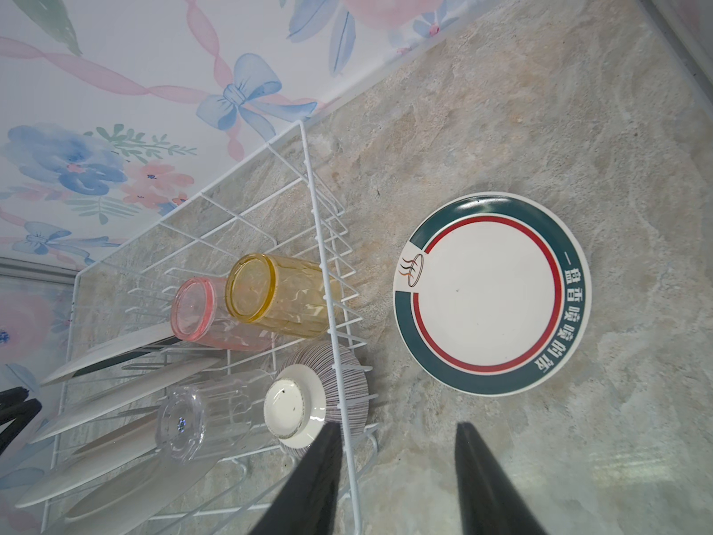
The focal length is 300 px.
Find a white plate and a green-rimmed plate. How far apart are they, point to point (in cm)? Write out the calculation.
White plate: pixel (118, 396), depth ~ 31.0 cm
Green-rimmed plate: pixel (493, 292), depth ~ 28.3 cm
Difference in the image plane ~ 39.2 cm
Depth difference = 31.0 - 28.3 = 2.7 cm
Straight-line distance = sqrt(difference in the image plane**2 + depth difference**2) = sqrt(39.2**2 + 2.7**2) = 39.3 cm
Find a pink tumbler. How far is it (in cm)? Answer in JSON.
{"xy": [204, 324], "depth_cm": 30.5}
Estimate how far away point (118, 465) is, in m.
0.278
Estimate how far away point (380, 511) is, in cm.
29.7
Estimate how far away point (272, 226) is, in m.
0.457
